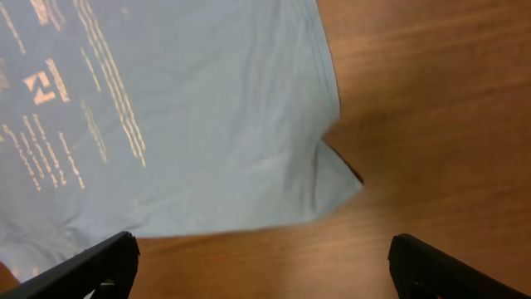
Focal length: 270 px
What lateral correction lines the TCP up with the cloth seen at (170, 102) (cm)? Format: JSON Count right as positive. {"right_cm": -11.1}
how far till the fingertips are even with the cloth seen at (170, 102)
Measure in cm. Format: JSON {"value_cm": 23.8}
